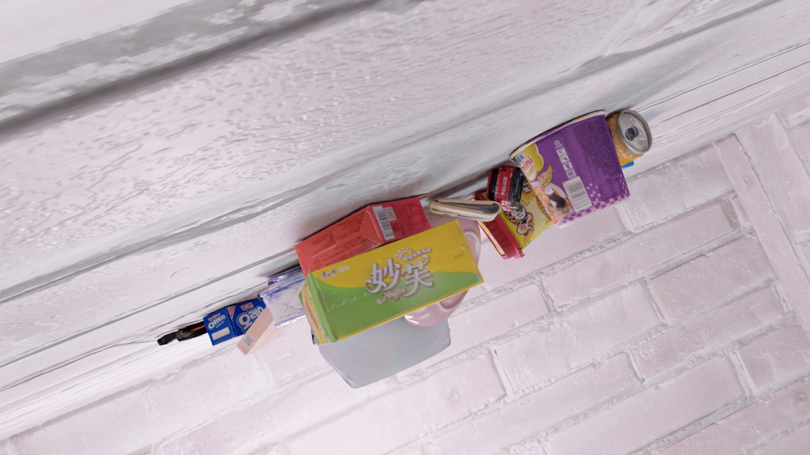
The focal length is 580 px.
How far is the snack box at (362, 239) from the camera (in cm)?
64.6
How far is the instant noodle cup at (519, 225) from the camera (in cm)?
88.0
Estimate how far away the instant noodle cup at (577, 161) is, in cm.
63.5
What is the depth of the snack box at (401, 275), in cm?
62.6
